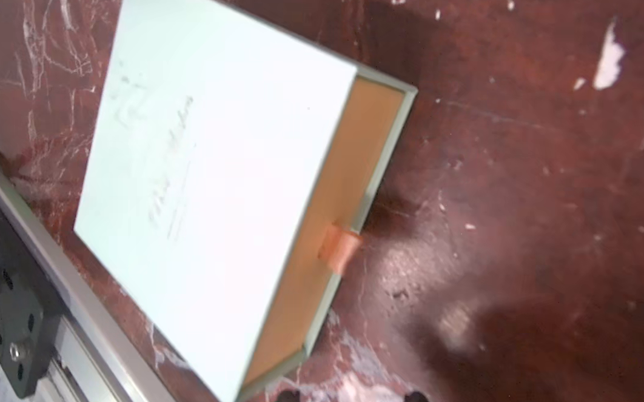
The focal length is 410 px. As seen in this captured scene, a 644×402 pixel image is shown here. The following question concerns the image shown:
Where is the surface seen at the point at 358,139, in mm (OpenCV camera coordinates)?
(9, -15, 101)

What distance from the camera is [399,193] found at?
0.120 meters

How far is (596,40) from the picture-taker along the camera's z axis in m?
0.089

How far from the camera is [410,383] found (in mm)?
123

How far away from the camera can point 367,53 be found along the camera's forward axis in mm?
123

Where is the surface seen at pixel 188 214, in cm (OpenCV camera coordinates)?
(-3.7, 0.3, 12.0)

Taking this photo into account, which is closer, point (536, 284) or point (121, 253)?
point (536, 284)

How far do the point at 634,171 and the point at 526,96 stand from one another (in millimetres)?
29

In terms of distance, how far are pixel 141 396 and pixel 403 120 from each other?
0.584 feet

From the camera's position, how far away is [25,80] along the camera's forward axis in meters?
0.258

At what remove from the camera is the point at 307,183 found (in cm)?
9.5

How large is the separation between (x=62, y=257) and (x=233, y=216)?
18.6 cm

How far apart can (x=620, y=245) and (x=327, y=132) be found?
7.1cm

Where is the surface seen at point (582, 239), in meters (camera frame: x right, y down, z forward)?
(0.062, 0.008, 0.094)

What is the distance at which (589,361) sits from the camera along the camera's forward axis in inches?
3.78

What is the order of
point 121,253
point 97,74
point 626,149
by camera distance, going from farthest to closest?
point 97,74
point 121,253
point 626,149

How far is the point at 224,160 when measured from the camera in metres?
0.110

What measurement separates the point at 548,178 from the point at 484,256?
0.081 ft

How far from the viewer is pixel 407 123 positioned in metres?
0.117

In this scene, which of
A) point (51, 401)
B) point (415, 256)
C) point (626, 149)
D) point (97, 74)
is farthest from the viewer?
point (51, 401)

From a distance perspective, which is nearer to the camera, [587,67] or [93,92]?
[587,67]

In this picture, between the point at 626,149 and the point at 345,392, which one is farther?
the point at 345,392
